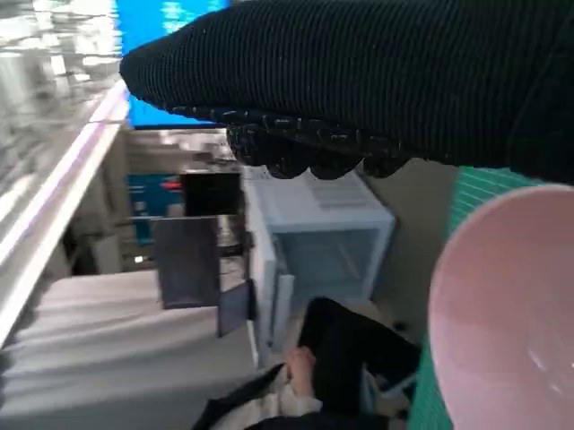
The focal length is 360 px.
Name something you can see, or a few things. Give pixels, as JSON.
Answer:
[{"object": "pink bowl", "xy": [507, 314]}]

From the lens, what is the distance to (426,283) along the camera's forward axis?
64.14 inches

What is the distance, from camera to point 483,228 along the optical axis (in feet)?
0.715

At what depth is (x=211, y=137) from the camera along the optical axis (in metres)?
4.189
